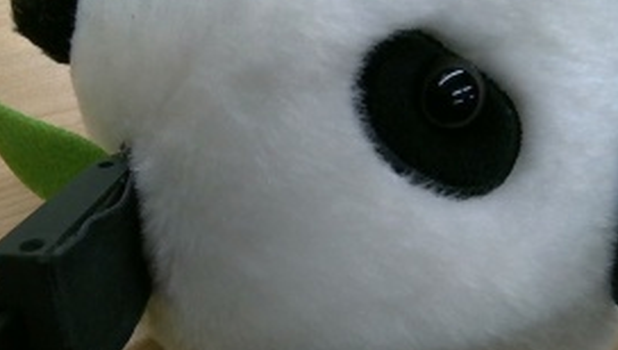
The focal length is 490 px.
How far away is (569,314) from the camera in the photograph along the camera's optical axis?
0.249 feet

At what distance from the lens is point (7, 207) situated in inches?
5.61

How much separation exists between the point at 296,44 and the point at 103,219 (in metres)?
0.037

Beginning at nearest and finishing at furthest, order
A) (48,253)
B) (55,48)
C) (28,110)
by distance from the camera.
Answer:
1. (48,253)
2. (55,48)
3. (28,110)

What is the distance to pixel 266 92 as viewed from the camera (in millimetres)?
69

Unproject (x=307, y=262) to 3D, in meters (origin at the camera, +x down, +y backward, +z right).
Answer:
(0.012, -0.071, 0.000)

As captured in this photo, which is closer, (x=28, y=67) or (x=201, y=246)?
(x=201, y=246)

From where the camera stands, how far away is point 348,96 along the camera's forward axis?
6.8 cm

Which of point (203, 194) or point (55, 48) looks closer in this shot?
point (203, 194)

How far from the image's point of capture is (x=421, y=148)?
0.072 meters

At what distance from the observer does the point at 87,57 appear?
0.288 ft

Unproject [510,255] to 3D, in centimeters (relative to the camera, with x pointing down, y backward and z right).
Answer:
(1.2, -7.2, 3.0)

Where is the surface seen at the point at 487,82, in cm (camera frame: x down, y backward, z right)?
(-1.3, -7.0, 2.6)

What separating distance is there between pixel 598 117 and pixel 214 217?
60 millimetres

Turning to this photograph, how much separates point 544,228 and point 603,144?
0.016 m

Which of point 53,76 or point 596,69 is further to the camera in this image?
point 53,76

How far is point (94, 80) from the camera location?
0.087m

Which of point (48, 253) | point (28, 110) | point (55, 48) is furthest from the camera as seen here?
point (28, 110)

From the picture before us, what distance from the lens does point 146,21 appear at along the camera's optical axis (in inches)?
3.02

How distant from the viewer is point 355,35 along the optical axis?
67mm

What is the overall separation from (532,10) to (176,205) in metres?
0.060

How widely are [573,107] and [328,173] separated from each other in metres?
0.038
